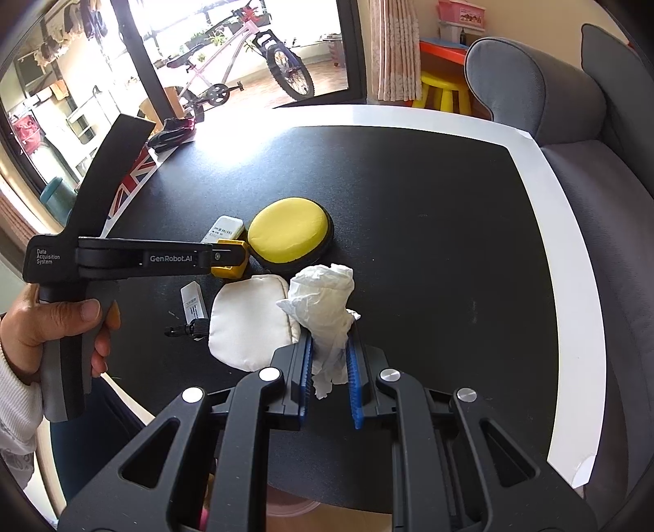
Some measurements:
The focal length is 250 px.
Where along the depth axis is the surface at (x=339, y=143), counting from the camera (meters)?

Approx. 0.323 m

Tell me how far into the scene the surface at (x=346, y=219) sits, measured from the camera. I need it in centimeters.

Approx. 24.4 cm

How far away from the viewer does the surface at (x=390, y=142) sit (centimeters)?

Approx. 31.0 cm

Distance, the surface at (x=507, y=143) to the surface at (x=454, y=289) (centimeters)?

Approx. 30.3 cm

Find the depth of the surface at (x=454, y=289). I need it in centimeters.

Approx. 18.7 cm

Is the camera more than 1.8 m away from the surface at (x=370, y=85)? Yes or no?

No

